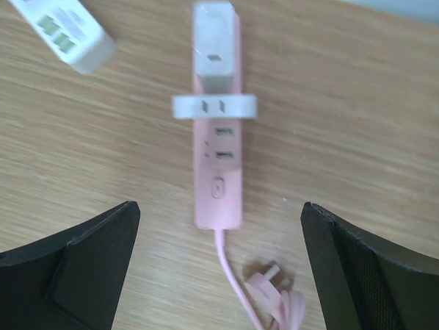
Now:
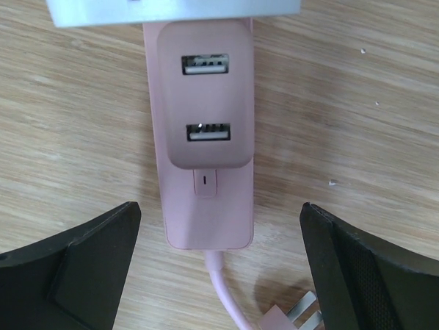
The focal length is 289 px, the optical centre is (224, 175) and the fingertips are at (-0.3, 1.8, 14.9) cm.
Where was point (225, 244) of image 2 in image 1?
[227, 225]
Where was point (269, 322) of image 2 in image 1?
[252, 281]
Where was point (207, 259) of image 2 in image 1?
[216, 239]
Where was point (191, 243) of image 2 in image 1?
[208, 224]
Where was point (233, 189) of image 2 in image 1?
[231, 193]
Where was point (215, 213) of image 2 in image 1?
[222, 206]
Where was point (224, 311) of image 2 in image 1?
[225, 284]
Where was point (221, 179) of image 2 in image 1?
[225, 187]
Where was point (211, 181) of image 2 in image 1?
[220, 188]
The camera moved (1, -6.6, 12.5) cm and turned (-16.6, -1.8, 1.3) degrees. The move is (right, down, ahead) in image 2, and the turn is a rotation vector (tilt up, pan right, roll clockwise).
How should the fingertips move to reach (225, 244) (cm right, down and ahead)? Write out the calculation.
Match in image 1: (227, 225)
Lens distortion: small
With the camera's turn undone = (227, 225) rotated by (16.6, 1.8, -1.3) degrees = (236, 140)
Disparity in y = 140 − 244 = -104 px
Pixels from centre = 140 − 175 = -35 px
Depth = (focal length × move down − pixels from centre × move ahead) ÷ disparity = (289 × (-6.6) − (-35) × 12.5) ÷ (-104) = (-1907.4 − (-437.5)) ÷ (-104) = -1469.9 ÷ (-104) = 14.1 cm
Right of the camera = (x − centre x) × depth ÷ focal length = (225 − 224) × 14.1 ÷ 289 = 0.0 cm
Down from the camera = (y − centre y) × depth ÷ focal length = (244 − 175) × 14.1 ÷ 289 = 3.4 cm
From the fingertips = (right, down, depth) − fingertips = (0.0, 3.4, 14.1) − (-0.3, 1.8, 14.9) = (0.3, 1.6, -0.8) cm
Between the fingers? yes
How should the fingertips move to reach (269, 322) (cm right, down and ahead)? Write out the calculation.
Match in image 1: (252, 281)
Lens distortion: small
With the camera's turn undone = (252, 281) rotated by (16.6, 1.8, -1.3) degrees = (261, 192)
Disparity in y = 192 − 322 = -130 px
Pixels from centre = 192 − 175 = 17 px
Depth = (focal length × move down − pixels from centre × move ahead) ÷ disparity = (289 × (-6.6) − 17 × 12.5) ÷ (-130) = (-1907.4 − 212.5) ÷ (-130) = -2119.9 ÷ (-130) = 16.3 cm
Right of the camera = (x − centre x) × depth ÷ focal length = (269 − 224) × 16.3 ÷ 289 = 2.5 cm
Down from the camera = (y − centre y) × depth ÷ focal length = (322 − 175) × 16.3 ÷ 289 = 8.3 cm
From the fingertips = (right, down, depth) − fingertips = (2.5, 8.3, 16.3) − (-0.3, 1.8, 14.9) = (2.8, 6.5, 1.4) cm
Between the fingers? no
